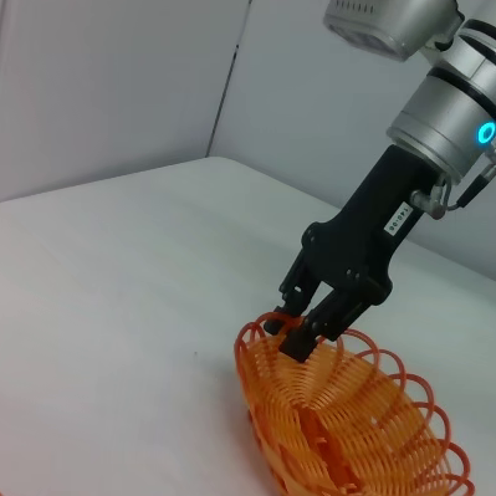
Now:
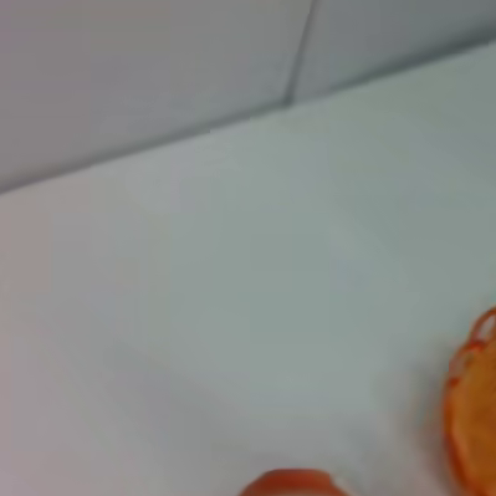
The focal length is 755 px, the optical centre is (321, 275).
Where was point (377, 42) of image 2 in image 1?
[65, 153]
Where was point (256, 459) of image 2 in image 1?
out of view
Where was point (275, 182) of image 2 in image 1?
out of view
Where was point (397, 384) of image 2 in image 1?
[83, 424]
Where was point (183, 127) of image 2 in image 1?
out of view
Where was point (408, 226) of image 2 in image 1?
[100, 298]
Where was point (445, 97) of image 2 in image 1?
[140, 202]
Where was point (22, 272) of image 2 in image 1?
out of view
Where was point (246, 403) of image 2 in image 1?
out of view
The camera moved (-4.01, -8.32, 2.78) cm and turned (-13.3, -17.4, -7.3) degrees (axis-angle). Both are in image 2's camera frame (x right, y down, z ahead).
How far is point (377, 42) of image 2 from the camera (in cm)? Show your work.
In image 1: (65, 153)
Lens distortion: small
With the camera's turn undone = (65, 153) rotated by (13.3, 17.4, 7.3) degrees = (324, -45)
Parallax in y = -45 - 42 = -87 px
Pixels from centre = -45 - 275 = -320 px
Depth = (focal length * move down - pixels from centre * move ahead) / parallax = (755 * (-8.32) - (-320) * 2.78) / (-87) = (-6281.6 - (-889.6)) / (-87) = -5392 / (-87) = 62.0 cm
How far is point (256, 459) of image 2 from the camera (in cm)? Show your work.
In image 1: out of view, so can't triangulate
Estimated depth: about 33.9 cm
